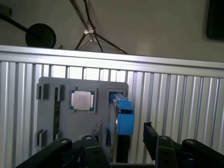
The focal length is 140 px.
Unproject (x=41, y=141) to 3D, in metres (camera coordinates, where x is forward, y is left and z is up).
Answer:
(0.303, 0.155, -0.123)

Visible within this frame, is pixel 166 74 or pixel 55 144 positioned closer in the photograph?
pixel 55 144

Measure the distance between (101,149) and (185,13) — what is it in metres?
1.375

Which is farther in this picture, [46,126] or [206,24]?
[206,24]

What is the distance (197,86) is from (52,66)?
345mm

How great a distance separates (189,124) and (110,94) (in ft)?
0.671

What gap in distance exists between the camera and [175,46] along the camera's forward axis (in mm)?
1133

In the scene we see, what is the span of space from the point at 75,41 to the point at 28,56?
0.871 meters

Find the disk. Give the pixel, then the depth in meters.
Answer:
(122, 117), 0.168 meters

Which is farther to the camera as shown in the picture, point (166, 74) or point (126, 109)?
point (166, 74)

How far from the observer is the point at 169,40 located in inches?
44.57

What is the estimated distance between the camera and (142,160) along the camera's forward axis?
0.331m

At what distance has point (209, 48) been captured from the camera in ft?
3.727

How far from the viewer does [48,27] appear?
1.102m

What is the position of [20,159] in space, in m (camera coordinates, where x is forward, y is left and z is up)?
(0.331, 0.221, -0.179)

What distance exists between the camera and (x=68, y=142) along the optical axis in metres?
0.106

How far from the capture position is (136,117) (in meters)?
0.327

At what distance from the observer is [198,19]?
1.137 m
